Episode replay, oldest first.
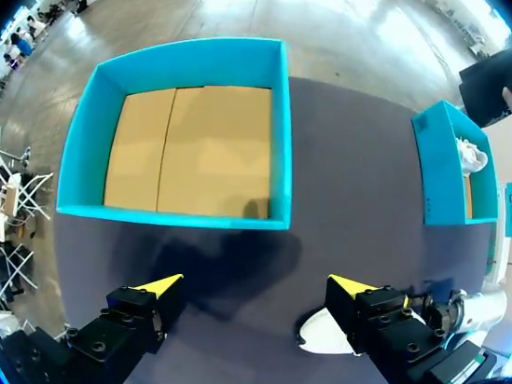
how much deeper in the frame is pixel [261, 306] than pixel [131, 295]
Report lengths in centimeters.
26.4 centimetres
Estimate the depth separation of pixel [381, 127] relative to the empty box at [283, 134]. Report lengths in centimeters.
16.2 centimetres
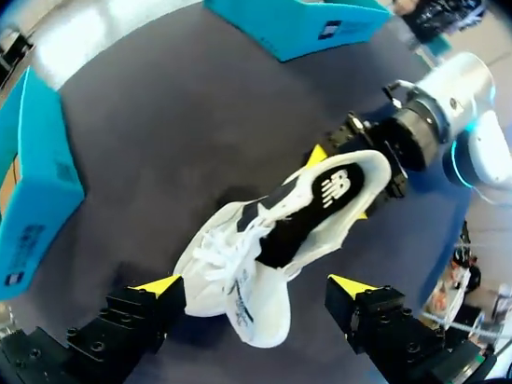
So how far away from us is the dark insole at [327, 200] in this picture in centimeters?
24.8 centimetres
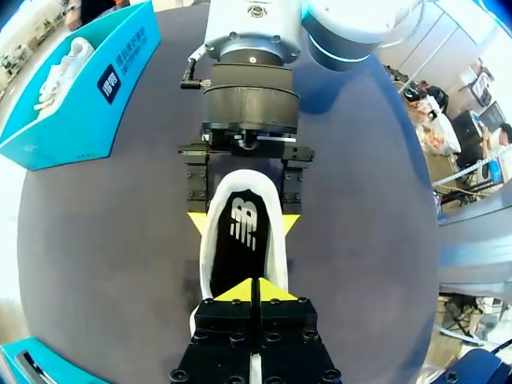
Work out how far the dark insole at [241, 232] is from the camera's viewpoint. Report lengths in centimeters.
21.5 centimetres
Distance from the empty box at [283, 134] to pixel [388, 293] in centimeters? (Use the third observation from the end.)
20.7 centimetres
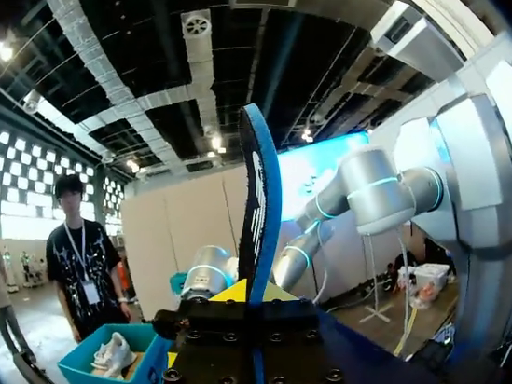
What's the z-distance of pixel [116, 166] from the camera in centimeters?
671.1 centimetres
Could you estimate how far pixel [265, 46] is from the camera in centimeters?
396.6 centimetres
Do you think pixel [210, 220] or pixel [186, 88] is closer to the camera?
pixel [210, 220]
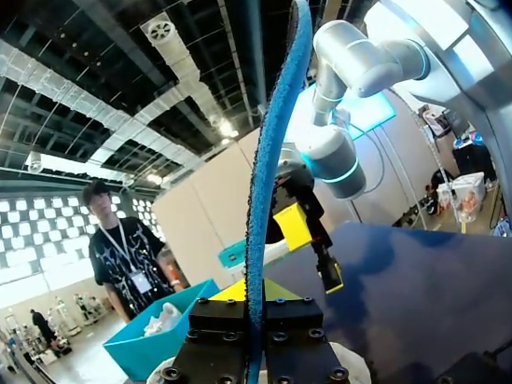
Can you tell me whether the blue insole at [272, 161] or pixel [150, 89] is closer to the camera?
the blue insole at [272, 161]
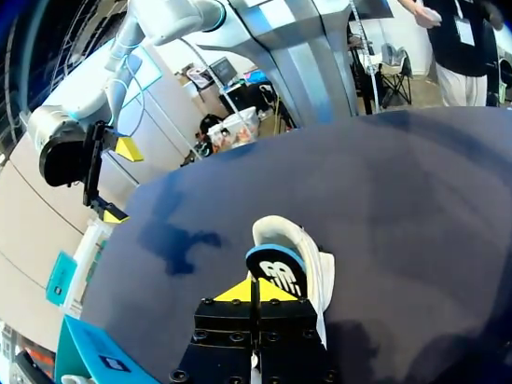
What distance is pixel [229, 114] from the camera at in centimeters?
267.3 centimetres
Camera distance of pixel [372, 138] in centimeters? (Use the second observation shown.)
22.0 centimetres
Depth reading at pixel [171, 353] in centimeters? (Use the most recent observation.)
23.9 centimetres
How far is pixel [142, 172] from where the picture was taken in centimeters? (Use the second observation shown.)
25.1 centimetres
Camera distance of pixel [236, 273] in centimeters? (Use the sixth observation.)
30.9 centimetres
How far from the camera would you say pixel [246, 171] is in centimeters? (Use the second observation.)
27.3 centimetres
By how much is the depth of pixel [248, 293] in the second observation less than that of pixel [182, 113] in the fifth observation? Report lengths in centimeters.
633.3 centimetres
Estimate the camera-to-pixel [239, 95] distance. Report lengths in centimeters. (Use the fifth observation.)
699.2 centimetres
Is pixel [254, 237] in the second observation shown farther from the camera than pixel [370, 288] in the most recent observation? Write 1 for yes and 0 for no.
0
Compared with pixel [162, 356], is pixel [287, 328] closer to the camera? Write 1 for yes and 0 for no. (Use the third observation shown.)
1
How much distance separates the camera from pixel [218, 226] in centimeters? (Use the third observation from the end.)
212.1 centimetres
